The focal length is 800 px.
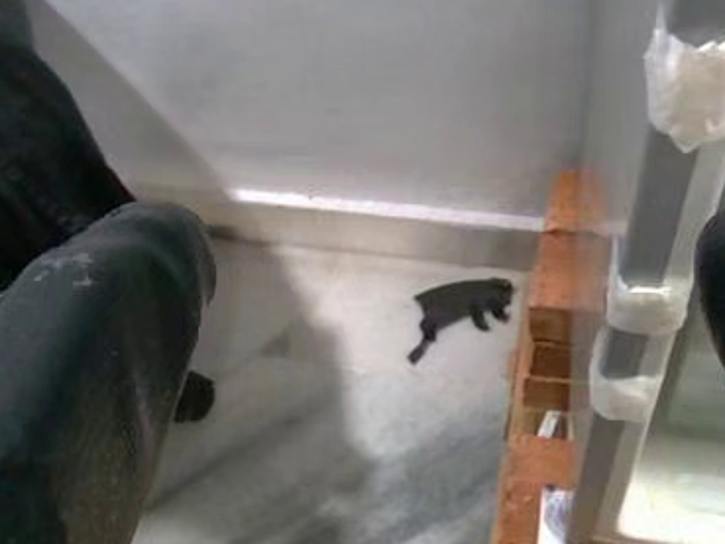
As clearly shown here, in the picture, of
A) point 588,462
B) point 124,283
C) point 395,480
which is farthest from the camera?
point 395,480

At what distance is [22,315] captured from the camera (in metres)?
0.070

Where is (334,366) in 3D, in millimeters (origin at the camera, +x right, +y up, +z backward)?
(-33, -111, -972)

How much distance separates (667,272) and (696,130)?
8.4cm

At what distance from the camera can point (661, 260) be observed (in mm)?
334

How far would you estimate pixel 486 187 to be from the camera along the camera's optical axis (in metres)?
0.945

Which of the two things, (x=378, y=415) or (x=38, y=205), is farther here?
(x=378, y=415)

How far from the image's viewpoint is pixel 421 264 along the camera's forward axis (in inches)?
41.25

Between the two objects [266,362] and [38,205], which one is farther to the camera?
[266,362]

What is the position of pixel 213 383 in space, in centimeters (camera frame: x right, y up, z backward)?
(-17.7, -13.1, -97.4)

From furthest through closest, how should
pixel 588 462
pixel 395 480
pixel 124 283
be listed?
pixel 395 480 → pixel 588 462 → pixel 124 283

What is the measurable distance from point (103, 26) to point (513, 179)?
1.623 ft

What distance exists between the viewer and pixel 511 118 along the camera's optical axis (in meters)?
0.854

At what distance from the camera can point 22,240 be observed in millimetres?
577

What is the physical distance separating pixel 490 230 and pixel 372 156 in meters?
0.175

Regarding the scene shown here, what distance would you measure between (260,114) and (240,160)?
0.091 m

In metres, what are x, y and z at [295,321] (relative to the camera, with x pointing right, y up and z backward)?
(-0.084, -0.060, -1.017)

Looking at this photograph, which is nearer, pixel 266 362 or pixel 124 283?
pixel 124 283

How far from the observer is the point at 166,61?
0.897 m

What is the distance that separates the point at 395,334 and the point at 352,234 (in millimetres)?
150

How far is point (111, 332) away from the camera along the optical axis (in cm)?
7.2

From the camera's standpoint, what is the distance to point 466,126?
0.876m
